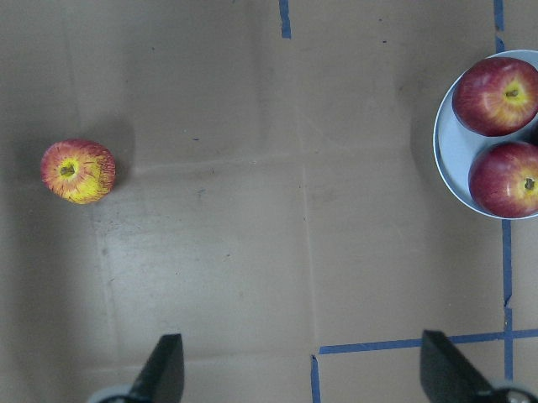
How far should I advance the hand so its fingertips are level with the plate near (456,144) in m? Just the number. 0.292
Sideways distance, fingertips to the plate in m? 0.195 to the right
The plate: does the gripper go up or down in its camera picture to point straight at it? up
